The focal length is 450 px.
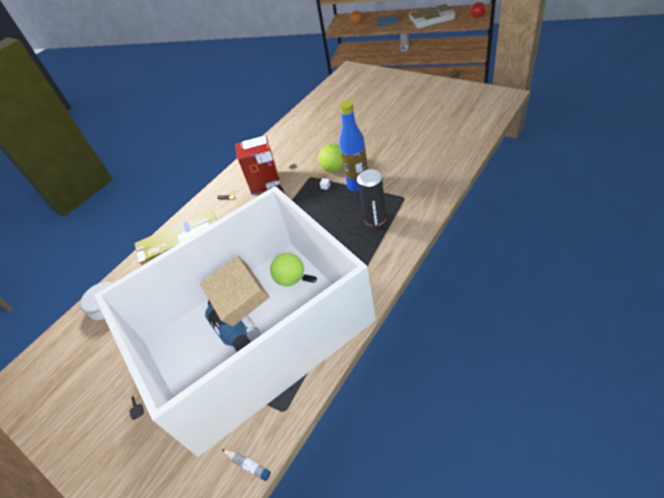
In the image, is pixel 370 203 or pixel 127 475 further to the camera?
pixel 370 203

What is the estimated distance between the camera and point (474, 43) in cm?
244.4

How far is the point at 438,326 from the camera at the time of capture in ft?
5.740

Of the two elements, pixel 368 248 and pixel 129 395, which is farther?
pixel 368 248

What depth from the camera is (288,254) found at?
942 mm

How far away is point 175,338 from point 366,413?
86.7 cm

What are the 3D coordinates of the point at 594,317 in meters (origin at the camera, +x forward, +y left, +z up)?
(1.671, -0.971, -0.252)

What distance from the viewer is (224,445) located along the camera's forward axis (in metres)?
0.778

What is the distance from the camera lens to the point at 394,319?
180.2 centimetres

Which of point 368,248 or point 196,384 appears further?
point 368,248

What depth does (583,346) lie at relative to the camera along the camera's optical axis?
160.6 cm

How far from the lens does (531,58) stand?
2088mm

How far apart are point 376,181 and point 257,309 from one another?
370mm

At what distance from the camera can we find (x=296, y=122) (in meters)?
1.406

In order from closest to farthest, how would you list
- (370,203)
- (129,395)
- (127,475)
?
1. (127,475)
2. (129,395)
3. (370,203)

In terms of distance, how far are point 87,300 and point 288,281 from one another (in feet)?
1.517

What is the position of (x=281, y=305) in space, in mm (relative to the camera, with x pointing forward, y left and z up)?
(948, 105, -119)

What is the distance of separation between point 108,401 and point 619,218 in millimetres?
2035

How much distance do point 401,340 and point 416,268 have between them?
0.820m

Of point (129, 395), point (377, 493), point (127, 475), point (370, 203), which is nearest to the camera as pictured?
point (127, 475)

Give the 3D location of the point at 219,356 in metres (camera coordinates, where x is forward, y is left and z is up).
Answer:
(0.891, 0.222, -0.213)

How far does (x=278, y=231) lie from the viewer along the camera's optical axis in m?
1.011

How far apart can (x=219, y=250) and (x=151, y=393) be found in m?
0.329
